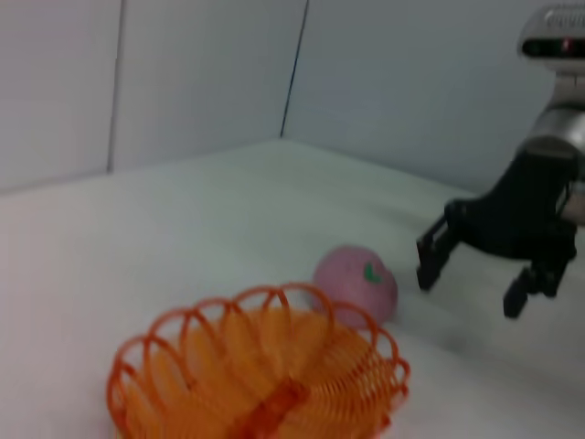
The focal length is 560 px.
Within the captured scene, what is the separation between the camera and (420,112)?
0.813 metres

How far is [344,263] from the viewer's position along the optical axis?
15.33 inches

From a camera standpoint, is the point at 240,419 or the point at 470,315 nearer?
the point at 240,419

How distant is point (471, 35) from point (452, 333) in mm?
482

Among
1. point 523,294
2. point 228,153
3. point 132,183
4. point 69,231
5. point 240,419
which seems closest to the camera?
point 240,419

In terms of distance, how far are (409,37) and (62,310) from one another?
61.8 centimetres

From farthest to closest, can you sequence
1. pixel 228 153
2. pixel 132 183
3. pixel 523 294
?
1. pixel 228 153
2. pixel 132 183
3. pixel 523 294

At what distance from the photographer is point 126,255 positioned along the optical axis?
0.445 meters

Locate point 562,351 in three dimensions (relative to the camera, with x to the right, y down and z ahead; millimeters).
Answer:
(215, 101, 438)

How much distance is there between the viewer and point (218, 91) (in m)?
0.703

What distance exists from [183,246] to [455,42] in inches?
19.90

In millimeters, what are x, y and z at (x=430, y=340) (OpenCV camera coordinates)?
(107, 88, 415)

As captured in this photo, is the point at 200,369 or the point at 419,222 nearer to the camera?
the point at 200,369

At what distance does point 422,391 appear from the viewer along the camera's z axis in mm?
355

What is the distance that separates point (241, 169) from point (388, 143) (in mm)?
256

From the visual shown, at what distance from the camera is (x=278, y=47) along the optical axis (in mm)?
788

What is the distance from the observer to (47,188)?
1.739ft

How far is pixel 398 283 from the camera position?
0.495 m

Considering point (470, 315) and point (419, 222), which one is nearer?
point (470, 315)

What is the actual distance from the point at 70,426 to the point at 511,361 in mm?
302

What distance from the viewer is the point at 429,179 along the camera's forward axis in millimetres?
836

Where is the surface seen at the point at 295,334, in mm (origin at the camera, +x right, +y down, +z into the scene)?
(6, 67, 334)

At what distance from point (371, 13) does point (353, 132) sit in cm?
17.1
